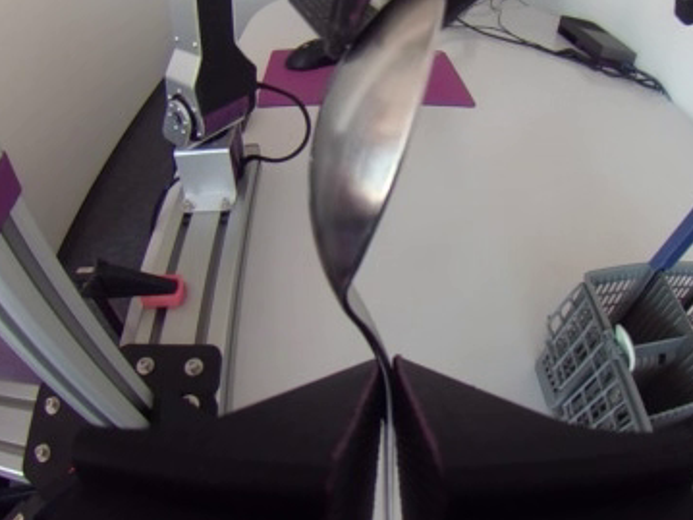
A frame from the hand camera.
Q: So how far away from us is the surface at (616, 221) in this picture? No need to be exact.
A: 19 inches
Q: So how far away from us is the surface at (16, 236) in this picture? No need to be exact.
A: 5 inches
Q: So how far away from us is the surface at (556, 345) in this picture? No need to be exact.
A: 12 inches
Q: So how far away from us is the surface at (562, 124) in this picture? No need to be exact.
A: 25 inches
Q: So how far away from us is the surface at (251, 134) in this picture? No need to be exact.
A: 23 inches
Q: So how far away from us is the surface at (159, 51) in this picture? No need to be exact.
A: 81 inches
